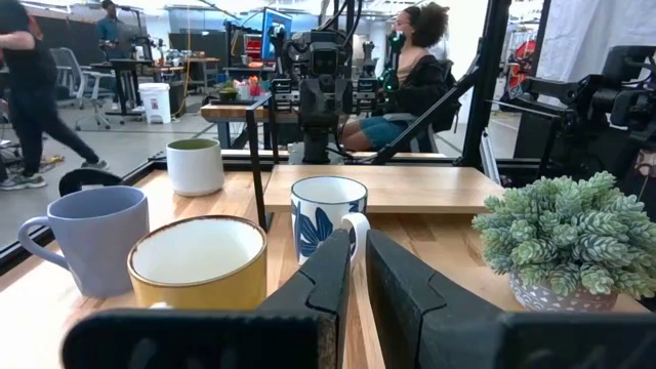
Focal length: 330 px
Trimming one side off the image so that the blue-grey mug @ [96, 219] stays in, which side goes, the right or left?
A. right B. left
A
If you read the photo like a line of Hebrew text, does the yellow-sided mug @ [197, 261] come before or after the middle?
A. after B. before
A
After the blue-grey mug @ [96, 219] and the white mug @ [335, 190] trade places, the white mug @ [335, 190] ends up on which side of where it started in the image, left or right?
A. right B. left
B
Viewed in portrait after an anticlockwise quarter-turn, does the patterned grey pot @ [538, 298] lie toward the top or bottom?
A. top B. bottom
A
